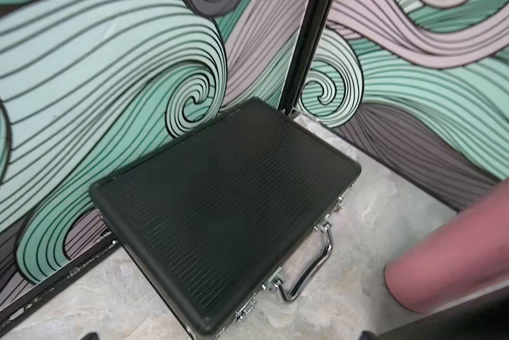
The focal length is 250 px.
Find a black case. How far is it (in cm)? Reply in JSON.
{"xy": [211, 208], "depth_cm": 28.8}
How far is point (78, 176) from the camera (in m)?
0.279
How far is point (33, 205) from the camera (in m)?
0.257
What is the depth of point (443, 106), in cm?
39.7
